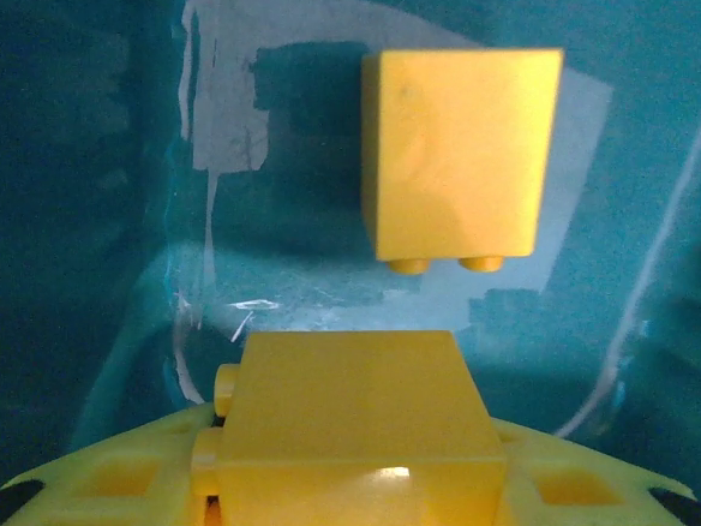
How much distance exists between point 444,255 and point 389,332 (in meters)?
0.019

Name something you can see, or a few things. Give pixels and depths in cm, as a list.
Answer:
- yellow brick [355,395]: 7.5 cm

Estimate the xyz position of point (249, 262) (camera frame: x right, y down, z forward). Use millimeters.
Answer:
(-27, 0, 123)

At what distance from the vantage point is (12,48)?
0.202ft

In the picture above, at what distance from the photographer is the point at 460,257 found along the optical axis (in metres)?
0.093

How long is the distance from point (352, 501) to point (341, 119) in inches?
3.27

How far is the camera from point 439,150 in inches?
3.35

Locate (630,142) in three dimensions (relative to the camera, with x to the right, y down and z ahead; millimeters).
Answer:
(71, -31, 120)

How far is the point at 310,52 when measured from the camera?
107mm

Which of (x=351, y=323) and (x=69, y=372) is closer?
(x=69, y=372)

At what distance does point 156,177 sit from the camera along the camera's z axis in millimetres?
109

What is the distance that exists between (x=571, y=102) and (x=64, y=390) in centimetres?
13.0

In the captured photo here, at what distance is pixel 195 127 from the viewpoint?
0.357 ft

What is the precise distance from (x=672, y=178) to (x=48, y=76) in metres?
0.141

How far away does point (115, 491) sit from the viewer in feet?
0.225

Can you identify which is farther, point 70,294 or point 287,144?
point 287,144

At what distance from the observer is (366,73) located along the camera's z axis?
0.322ft
